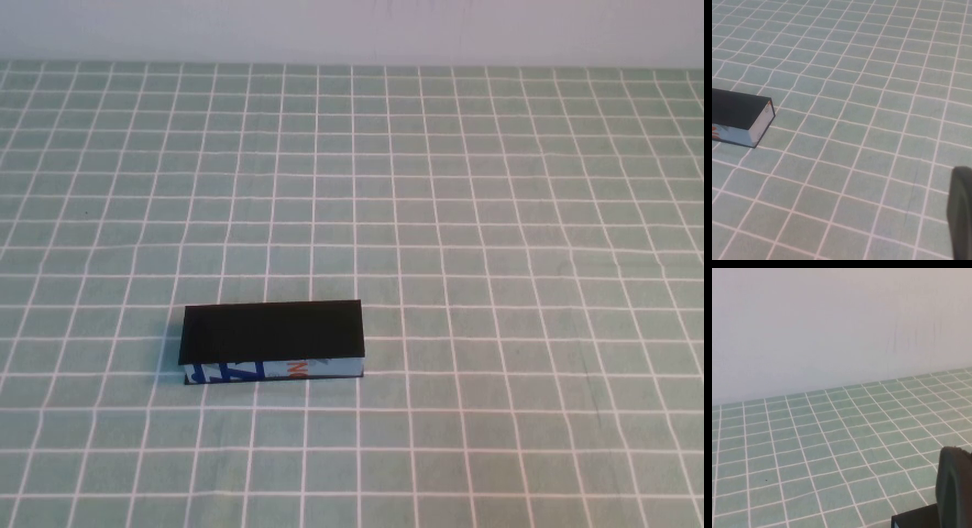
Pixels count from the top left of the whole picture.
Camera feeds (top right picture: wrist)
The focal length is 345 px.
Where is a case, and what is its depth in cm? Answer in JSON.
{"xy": [713, 115], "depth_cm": 47.1}
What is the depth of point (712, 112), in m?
0.475
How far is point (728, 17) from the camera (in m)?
0.752
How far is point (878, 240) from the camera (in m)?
0.381
